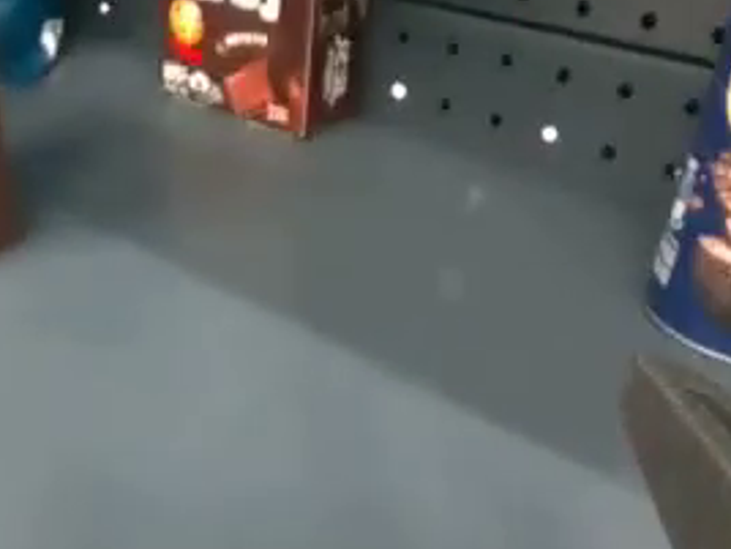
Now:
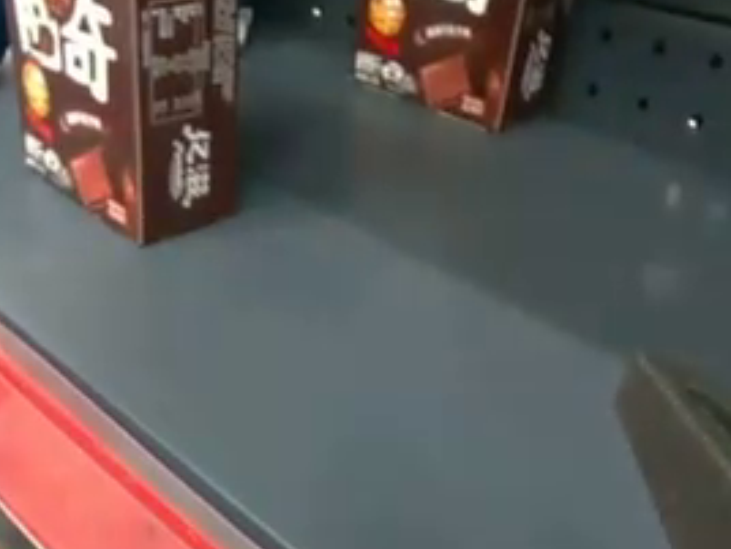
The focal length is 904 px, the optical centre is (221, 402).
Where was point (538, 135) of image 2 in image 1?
[346, 140]
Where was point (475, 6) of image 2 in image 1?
[268, 13]
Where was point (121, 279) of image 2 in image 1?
out of view
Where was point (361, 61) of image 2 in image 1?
[168, 72]
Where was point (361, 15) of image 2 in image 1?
[163, 24]
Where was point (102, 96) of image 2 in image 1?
out of view
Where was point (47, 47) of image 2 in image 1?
out of view
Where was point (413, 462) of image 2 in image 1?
[176, 508]
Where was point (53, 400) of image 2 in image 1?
out of view
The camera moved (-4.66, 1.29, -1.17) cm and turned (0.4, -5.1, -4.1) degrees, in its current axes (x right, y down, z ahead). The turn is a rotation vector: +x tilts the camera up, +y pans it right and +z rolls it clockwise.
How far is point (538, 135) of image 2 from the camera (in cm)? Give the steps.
In image 1: (346, 140)
Lens distortion: small
With the camera's turn undone = (346, 140) rotated by (-0.4, 5.1, 4.1) degrees = (447, 155)
Parallax in x = 447 - 538 = -91 px
Pixels from centre = 447 - 221 = 226 px
Depth = (focal length × move right - pixels from centre × move ahead) / parallax = (904 × (-4.66) - 226 × (-1.17)) / (-91) = (-4212.64 - (-264.42)) / (-91) = -3948.22 / (-91) = 43.4 cm
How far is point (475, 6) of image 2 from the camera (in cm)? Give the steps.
In image 1: (268, 13)
Lens distortion: small
With the camera's turn undone = (268, 13) rotated by (-0.4, 5.1, 4.1) degrees = (377, 24)
Parallax in x = 377 - 475 = -98 px
Pixels from centre = 377 - 221 = 156 px
Depth = (focal length × move right - pixels from centre × move ahead) / parallax = (904 × (-4.66) - 156 × (-1.17)) / (-98) = (-4212.64 - (-182.52)) / (-98) = -4030.12 / (-98) = 41.1 cm
